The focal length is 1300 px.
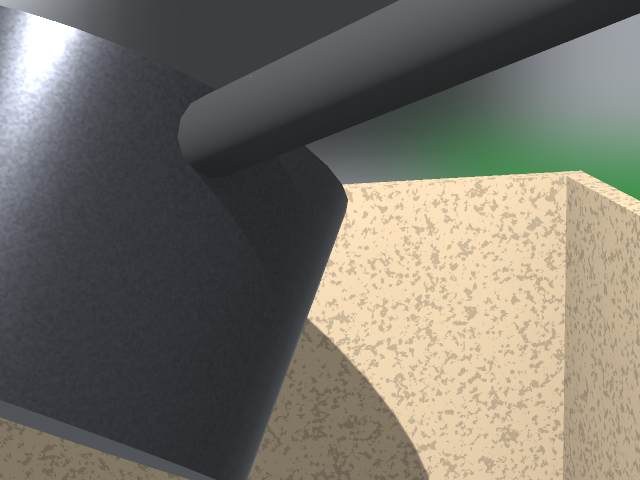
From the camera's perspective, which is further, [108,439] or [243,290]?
[243,290]

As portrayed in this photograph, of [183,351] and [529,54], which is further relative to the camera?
[183,351]

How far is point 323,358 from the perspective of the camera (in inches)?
20.66

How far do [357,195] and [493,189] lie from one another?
0.055 m

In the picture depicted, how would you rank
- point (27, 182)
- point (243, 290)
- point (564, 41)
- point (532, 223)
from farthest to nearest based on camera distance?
point (532, 223)
point (243, 290)
point (27, 182)
point (564, 41)

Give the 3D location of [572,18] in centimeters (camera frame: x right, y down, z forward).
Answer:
(4.7, -4.1, 24.4)

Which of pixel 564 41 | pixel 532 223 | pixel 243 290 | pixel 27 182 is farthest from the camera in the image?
pixel 532 223

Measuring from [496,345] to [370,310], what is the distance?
55mm

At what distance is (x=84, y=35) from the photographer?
13.23 inches

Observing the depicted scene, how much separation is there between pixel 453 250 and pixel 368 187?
44 millimetres

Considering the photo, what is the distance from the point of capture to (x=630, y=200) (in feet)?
1.548

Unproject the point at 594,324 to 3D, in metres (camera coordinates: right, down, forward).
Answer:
(0.105, 0.032, 0.500)

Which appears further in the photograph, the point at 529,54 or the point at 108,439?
the point at 108,439

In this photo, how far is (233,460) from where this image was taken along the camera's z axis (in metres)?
0.370

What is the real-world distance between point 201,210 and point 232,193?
1.1 cm

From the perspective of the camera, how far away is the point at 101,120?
1.094 ft

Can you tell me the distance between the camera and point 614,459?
0.488 m

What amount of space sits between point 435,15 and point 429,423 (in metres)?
0.299

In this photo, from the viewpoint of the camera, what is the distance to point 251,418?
0.374m

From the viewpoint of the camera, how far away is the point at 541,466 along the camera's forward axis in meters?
0.549

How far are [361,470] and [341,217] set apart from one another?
168 millimetres

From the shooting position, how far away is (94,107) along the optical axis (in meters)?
0.334

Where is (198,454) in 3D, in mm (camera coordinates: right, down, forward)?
(-33, 58, 352)
